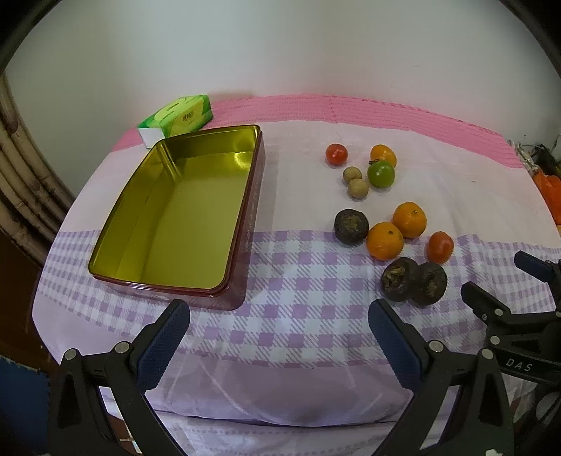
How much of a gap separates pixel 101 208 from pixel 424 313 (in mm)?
491

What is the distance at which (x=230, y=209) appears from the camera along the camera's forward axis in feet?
0.829

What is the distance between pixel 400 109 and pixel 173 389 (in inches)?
25.21

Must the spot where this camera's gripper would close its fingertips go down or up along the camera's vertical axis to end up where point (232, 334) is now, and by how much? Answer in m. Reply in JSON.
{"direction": "down", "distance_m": 0.050}

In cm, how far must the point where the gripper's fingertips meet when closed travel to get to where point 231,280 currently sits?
4.2

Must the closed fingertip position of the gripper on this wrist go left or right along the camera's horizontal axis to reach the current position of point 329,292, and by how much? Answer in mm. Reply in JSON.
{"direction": "right", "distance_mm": 46}

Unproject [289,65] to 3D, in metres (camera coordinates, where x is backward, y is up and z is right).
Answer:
(-0.376, 0.393, 0.024)

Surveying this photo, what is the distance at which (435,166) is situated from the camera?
0.911ft

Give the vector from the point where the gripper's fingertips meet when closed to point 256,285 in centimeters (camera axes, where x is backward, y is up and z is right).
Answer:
(-7.0, -1.0, -2.1)

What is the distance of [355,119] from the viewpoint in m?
0.360

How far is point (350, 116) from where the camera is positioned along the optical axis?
368 millimetres

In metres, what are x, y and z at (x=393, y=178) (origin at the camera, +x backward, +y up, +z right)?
(-0.240, 0.076, 0.146)

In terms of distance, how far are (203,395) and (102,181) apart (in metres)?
0.453

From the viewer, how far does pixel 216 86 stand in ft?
1.389

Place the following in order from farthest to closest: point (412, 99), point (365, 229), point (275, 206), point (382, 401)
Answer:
1. point (412, 99)
2. point (275, 206)
3. point (365, 229)
4. point (382, 401)

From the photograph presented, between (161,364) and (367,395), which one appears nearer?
(161,364)

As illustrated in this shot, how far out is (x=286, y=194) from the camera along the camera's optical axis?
0.852 ft

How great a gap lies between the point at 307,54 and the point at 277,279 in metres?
0.474

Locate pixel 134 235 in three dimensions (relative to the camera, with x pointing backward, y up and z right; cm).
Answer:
(-24.4, 0.4, -19.3)

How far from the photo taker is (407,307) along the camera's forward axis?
17.3 cm

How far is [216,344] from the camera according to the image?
0.171 metres

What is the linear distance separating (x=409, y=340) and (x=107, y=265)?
0.939 feet

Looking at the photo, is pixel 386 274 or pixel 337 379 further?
pixel 386 274

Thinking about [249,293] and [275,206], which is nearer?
[249,293]

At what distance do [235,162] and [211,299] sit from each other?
214 millimetres

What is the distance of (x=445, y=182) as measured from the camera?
257 mm

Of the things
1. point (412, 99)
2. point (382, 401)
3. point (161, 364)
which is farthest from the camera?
point (412, 99)
